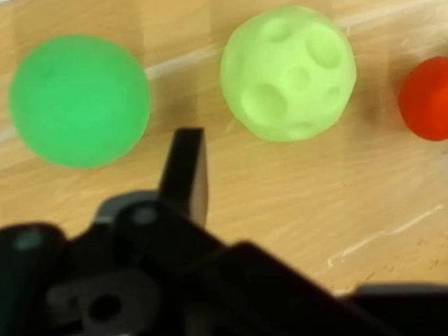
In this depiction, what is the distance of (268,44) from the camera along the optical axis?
0.842 feet

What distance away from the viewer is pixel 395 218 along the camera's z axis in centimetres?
34.3

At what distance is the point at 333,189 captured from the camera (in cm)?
33.5

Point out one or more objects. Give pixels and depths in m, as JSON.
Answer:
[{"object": "bright green ball", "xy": [80, 101], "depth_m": 0.250}]

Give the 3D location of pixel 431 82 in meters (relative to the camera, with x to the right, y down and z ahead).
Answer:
(0.106, -0.043, 0.294)

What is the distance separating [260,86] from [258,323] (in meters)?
0.188

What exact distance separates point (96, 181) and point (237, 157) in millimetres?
74

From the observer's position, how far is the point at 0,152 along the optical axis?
1.010ft

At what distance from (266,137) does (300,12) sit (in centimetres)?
6.0

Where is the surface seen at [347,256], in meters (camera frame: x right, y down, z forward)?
(0.072, 0.051, 0.344)

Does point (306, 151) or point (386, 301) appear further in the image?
point (306, 151)

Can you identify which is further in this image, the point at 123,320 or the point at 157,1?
the point at 157,1

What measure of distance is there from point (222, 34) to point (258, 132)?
65 millimetres

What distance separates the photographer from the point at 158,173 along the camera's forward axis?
320 millimetres

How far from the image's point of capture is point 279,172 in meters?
0.329

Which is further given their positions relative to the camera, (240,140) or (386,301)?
(240,140)

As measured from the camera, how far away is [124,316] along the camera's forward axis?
11.1 cm

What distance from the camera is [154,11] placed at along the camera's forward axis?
0.303 meters
